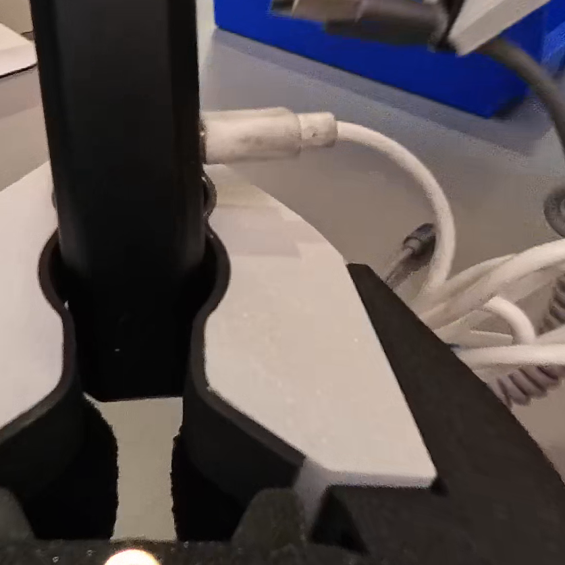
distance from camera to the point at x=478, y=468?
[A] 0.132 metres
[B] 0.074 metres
B
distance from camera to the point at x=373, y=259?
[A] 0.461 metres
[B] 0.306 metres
B
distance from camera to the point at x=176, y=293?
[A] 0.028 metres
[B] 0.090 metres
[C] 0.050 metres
B
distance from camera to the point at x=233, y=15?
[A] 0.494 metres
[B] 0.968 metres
A
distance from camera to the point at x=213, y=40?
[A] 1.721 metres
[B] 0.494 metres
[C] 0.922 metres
B
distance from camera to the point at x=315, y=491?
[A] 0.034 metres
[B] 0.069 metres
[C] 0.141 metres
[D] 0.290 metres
B
